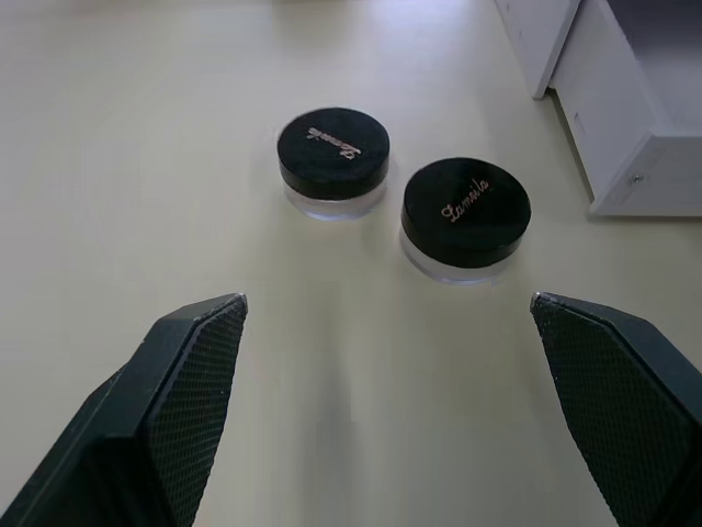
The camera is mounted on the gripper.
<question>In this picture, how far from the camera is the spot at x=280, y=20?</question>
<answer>That's 0.314 m.</answer>
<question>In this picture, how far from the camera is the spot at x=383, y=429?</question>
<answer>That's 0.150 m.</answer>
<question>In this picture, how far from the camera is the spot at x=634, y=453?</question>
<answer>That's 0.066 m.</answer>
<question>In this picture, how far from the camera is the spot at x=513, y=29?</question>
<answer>That's 0.289 m.</answer>
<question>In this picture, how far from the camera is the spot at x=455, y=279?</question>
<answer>That's 0.183 m.</answer>
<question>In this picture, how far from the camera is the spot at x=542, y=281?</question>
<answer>That's 0.181 m.</answer>
